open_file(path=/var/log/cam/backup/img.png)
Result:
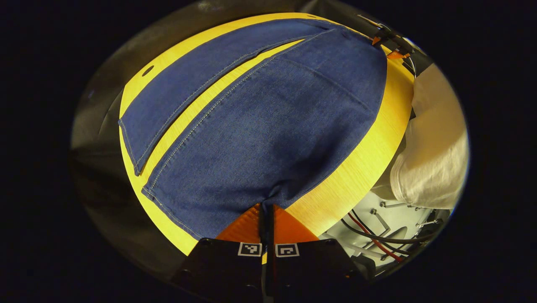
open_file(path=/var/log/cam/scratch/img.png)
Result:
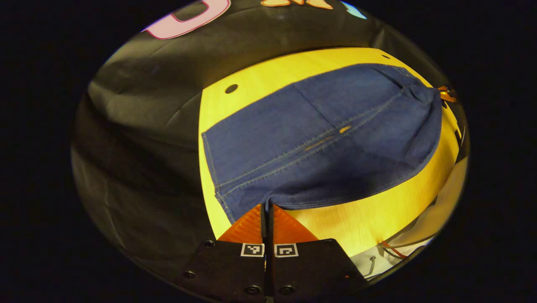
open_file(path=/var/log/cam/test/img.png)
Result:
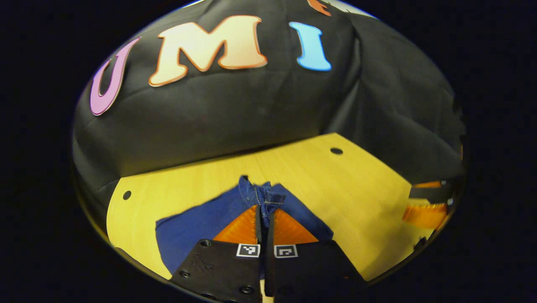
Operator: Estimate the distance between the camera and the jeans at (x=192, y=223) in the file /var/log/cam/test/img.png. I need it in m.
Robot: Roughly 0.210 m from the viewpoint.
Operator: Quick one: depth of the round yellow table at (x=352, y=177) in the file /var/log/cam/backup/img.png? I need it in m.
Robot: Roughly 0.134 m.
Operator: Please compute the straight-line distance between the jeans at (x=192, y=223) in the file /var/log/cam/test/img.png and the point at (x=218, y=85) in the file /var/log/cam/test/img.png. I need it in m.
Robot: The distance is about 0.382 m.
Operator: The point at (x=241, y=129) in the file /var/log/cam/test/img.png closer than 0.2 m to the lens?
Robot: Nope
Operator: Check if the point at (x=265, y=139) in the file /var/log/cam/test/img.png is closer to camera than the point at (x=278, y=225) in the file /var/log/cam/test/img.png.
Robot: Nope
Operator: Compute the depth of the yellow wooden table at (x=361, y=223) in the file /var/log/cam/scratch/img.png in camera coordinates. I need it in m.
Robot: Estimated at 0.165 m.
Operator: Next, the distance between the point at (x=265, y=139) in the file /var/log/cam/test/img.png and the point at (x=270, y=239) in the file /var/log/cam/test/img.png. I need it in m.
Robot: Just about 0.403 m.
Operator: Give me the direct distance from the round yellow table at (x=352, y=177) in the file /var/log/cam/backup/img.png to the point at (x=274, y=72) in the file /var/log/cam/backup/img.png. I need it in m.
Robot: It comes to 0.190 m.
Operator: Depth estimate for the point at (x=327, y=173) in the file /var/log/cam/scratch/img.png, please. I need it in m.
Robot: Its depth is about 0.215 m.
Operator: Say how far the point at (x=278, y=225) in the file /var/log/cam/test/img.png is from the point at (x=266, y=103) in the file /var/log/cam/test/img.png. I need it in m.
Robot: Roughly 0.373 m in a straight line.
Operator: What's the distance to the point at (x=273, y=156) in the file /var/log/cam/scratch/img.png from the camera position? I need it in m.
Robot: Roughly 0.261 m from the viewpoint.
